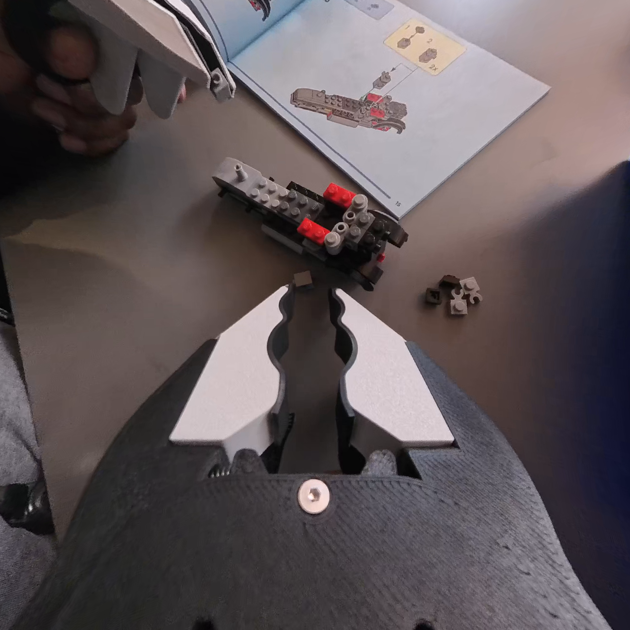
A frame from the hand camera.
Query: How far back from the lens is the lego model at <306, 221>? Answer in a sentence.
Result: From where the picture was taken, the lego model at <306, 221> is about 13.5 centimeters away.
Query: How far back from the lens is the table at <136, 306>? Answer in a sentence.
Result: From where the picture was taken, the table at <136, 306> is about 17.5 centimeters away.
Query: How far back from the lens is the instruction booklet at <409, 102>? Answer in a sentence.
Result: From where the picture was taken, the instruction booklet at <409, 102> is about 17.7 centimeters away.
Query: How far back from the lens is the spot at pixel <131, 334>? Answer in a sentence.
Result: From where the picture was taken, the spot at pixel <131, 334> is about 17.1 centimeters away.
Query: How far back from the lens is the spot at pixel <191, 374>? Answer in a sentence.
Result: From where the picture was taken, the spot at pixel <191, 374> is about 8.0 centimeters away.
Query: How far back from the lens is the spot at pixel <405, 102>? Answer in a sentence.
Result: From where the picture was taken, the spot at pixel <405, 102> is about 17.8 centimeters away.
